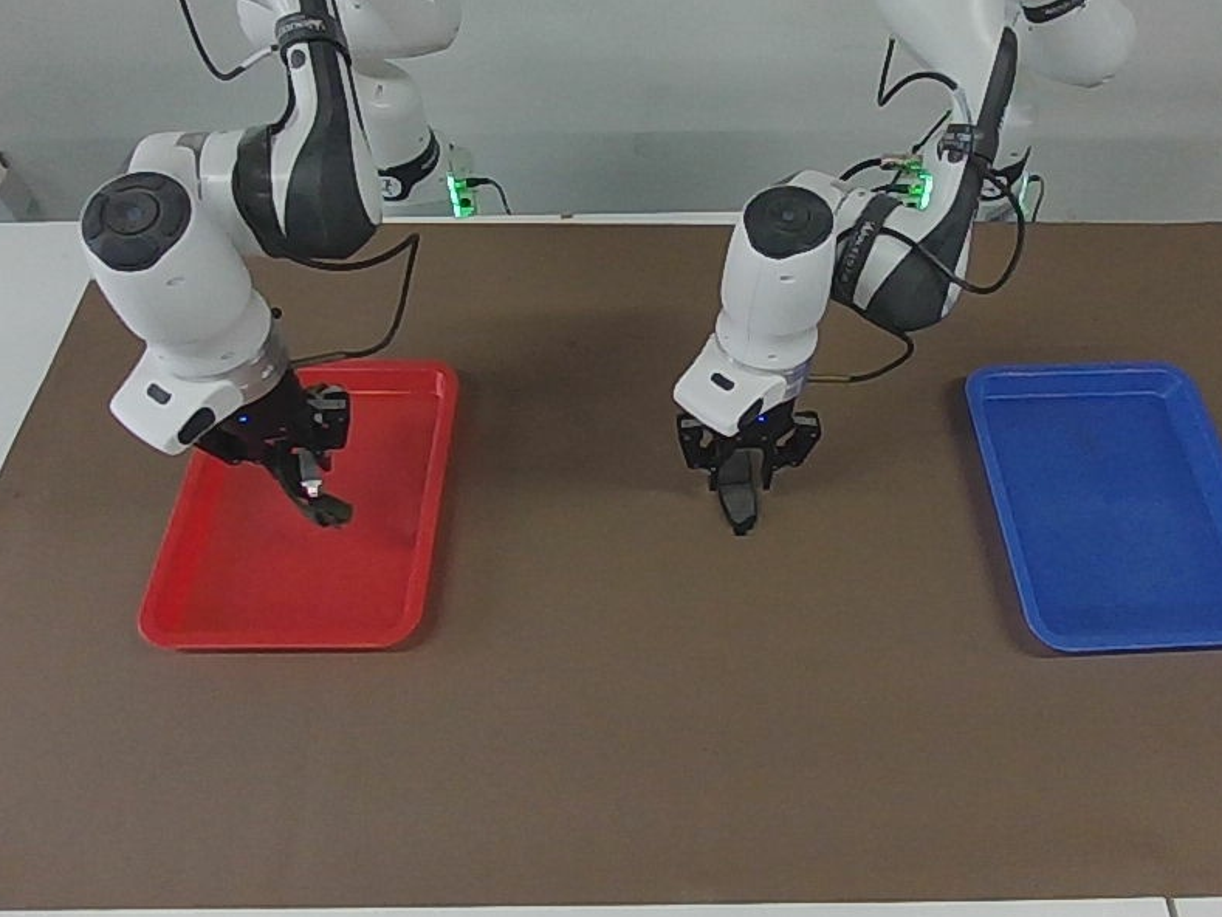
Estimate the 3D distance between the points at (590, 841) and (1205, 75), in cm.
181.2
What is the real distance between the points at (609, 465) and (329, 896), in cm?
46.7
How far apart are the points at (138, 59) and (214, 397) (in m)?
1.343
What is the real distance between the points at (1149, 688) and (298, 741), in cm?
78.6
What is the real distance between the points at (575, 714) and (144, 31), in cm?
150.9
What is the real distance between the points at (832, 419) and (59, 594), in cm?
80.5
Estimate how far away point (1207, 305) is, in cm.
117.8
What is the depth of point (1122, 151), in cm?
199.5
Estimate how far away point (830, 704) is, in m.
0.881
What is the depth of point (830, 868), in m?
0.797
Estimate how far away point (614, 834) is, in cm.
81.4
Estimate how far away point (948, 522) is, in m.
0.994
